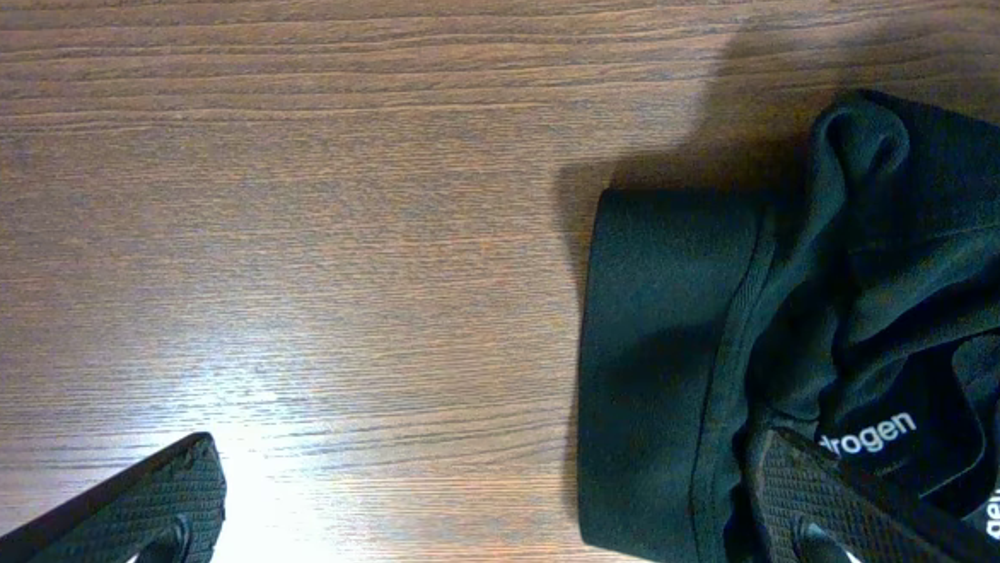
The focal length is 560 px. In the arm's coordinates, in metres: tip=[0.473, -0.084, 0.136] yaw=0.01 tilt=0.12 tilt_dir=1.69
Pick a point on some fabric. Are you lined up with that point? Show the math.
Fabric: at (821, 311)
Spot straight below the gripper: (497, 232)
Offset right in the image ~ 0.124 m
Offset up in the image ~ -0.021 m
Image right, in the arm's axes = (cos(yaw), sin(yaw)) = (cos(0.01), sin(0.01)) = (1.000, 0.010)
Image up, in the arm's axes = (-sin(yaw), cos(yaw)) = (-0.010, 1.000)
Move = offset right * image right + offset up * image up = 0.124 * (1.000, 0.010) + (-0.021) * (-0.010, 1.000) = (0.124, -0.020) m
Target = tip + move = (0.473, -0.084) + (0.124, -0.020) = (0.597, -0.104) m
Length of the move = sqrt(0.124**2 + (-0.020)**2) = 0.126 m
Lined up (within 0.02 m)? 0.126 >= 0.02, so no
